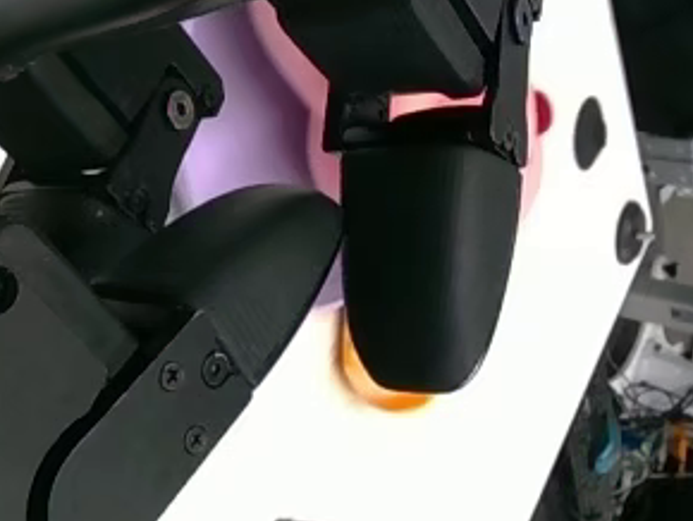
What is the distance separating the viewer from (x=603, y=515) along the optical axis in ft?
5.208

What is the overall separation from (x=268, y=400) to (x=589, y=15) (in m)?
0.406

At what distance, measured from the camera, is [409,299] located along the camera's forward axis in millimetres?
137

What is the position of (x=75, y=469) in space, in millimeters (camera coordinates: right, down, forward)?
(-26, 20, 95)

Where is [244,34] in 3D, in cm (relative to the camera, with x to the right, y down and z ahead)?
(-4.2, -9.4, 39.2)

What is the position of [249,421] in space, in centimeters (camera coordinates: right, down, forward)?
(-4.4, 7.4, 45.1)

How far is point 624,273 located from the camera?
2.786 ft

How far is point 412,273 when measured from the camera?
0.447ft

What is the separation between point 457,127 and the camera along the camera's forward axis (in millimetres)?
137

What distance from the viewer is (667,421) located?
8.944 feet

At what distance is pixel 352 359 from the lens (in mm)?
489

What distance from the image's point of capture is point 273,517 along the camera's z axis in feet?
1.570

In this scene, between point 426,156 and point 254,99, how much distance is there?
28.4 centimetres

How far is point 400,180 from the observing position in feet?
0.441

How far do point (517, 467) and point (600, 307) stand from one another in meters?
0.174
